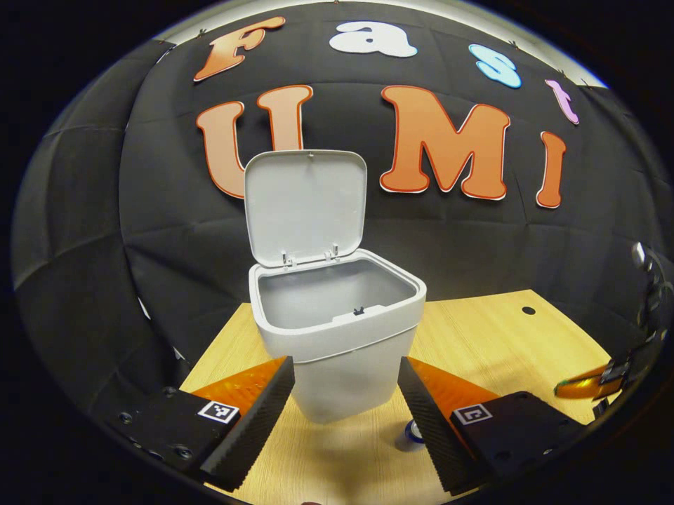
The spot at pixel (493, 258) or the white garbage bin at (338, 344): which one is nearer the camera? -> the white garbage bin at (338, 344)
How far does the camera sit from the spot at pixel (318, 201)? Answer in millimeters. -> around 361 millimeters
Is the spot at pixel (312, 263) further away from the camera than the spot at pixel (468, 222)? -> no
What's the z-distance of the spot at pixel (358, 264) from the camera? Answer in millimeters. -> around 423 millimeters
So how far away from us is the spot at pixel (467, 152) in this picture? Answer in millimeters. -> around 433 millimeters
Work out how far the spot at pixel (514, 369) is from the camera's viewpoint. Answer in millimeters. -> around 344 millimeters
